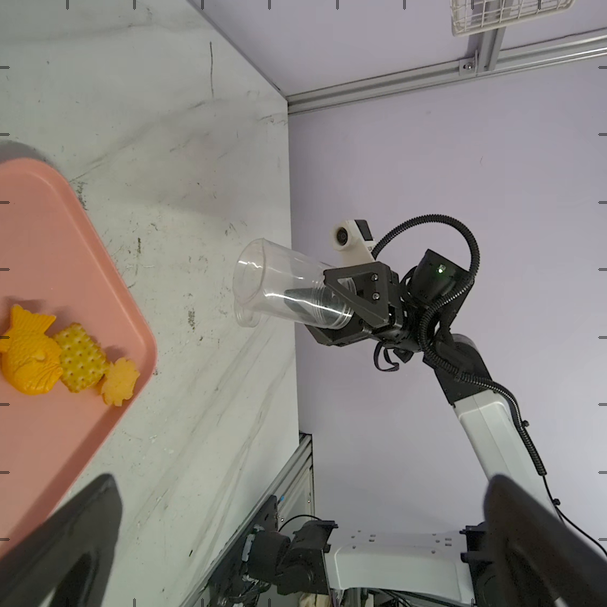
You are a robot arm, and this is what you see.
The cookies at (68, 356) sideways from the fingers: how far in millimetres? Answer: 193mm to the left
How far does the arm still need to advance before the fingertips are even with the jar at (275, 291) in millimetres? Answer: 231mm
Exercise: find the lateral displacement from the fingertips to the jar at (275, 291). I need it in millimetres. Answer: 29mm to the left
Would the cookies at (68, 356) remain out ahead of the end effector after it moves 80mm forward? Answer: yes
